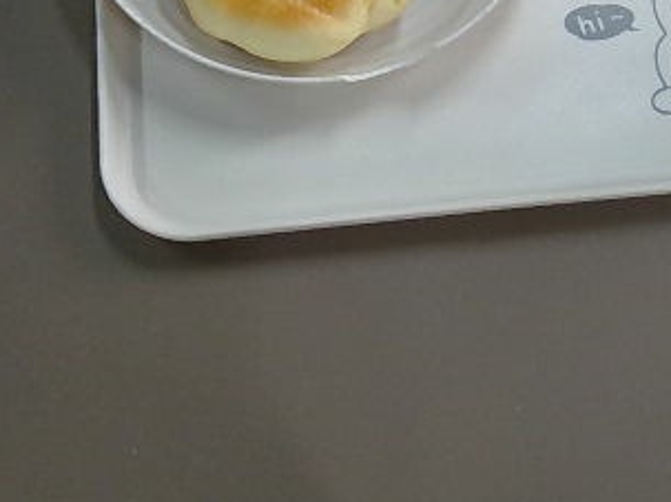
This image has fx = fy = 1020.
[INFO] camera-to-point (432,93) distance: 40.7 cm
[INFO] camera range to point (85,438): 37.4 cm
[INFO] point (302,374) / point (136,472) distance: 6.9 cm
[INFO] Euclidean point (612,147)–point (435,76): 7.5 cm
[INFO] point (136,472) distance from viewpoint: 37.0 cm
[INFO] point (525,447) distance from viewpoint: 36.8 cm
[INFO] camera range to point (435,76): 40.9 cm
